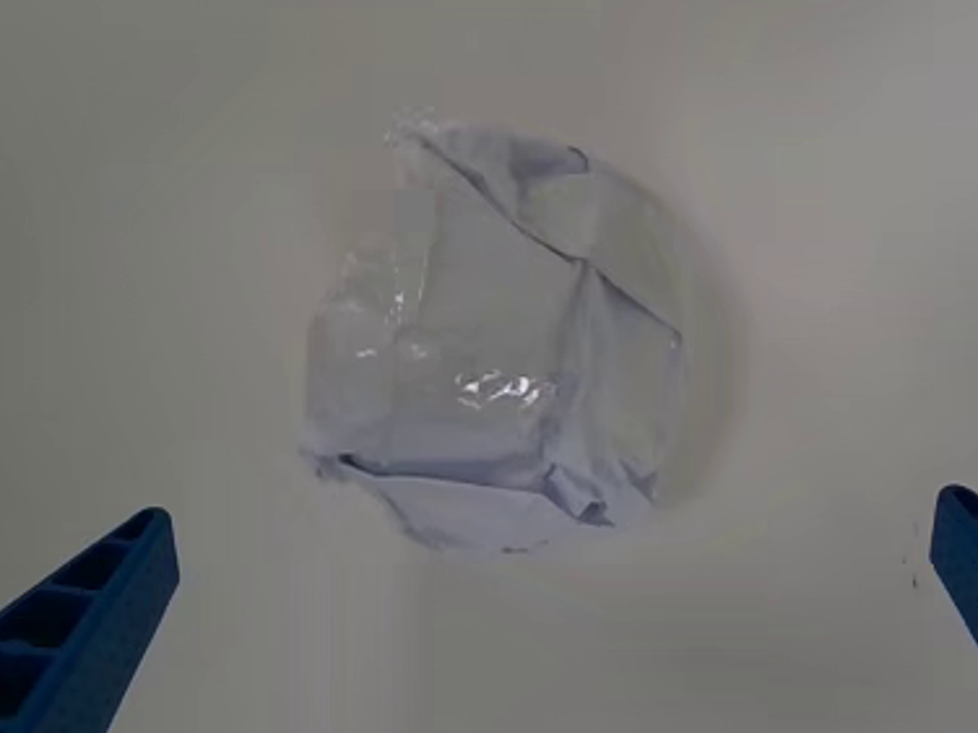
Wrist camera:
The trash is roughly 63 millimetres across.
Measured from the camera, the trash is 161 millimetres away.
